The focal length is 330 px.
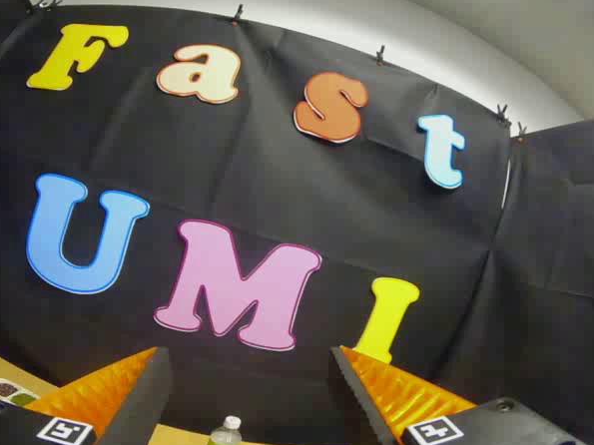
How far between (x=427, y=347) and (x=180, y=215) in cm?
82.0

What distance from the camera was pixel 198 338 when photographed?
720mm

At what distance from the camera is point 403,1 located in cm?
127.8

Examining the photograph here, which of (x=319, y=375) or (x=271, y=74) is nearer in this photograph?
(x=319, y=375)

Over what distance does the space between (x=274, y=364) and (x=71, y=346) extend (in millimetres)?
539

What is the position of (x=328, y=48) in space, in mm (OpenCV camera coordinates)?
(127, -676, 965)

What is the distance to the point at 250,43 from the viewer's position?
898 mm

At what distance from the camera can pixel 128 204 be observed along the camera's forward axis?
72.8 centimetres

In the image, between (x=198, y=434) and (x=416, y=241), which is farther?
(x=416, y=241)

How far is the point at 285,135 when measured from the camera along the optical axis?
0.858m

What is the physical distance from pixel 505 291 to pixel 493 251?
0.516 ft

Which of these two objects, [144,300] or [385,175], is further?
[385,175]

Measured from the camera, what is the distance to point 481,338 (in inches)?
33.94

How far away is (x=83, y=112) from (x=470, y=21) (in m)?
2.046

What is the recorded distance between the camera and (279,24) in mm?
1043

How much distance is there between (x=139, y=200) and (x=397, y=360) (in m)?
0.861

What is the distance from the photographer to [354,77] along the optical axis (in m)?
0.953

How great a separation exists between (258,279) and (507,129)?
114.1cm

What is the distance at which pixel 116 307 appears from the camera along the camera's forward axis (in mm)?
689

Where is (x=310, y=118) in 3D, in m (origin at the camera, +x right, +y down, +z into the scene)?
(0.046, -0.340, 0.890)

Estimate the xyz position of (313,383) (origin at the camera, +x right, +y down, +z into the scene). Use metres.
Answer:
(0.057, 0.485, 0.766)
